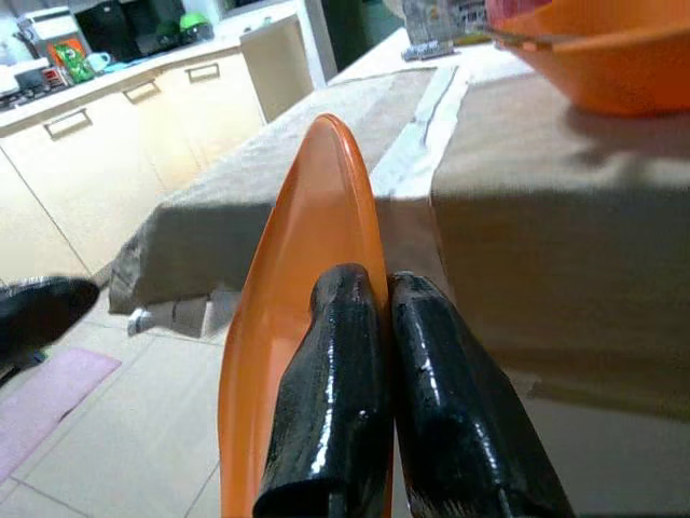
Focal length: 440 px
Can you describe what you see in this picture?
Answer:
In a kitchen with cream cabinets and a tiled floor, two glossy black gripper fingers hold an orange dish by its edge beside a covered table with an orange bowl on it.
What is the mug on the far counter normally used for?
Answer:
Drinking hot drinks.
What depth does the camera see the spot at pixel (682, 222) at? Roughly is fine.
Answer:
Around 20 centimetres
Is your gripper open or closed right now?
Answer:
It is closed on the rim of something.
